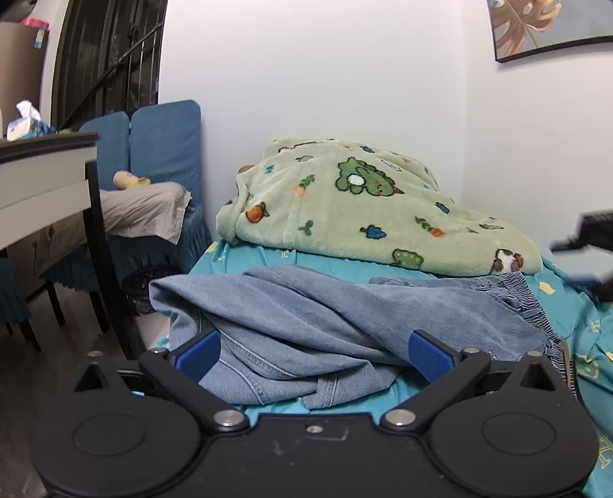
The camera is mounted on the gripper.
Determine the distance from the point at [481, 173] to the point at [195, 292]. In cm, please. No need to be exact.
128cm or so.

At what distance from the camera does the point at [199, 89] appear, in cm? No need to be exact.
Roughly 110cm from the viewpoint.

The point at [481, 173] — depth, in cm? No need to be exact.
About 111cm from the camera.

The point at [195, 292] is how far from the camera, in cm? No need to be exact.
Estimated at 30cm.

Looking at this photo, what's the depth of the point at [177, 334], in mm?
Depth: 296mm.

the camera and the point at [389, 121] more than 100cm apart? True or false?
true

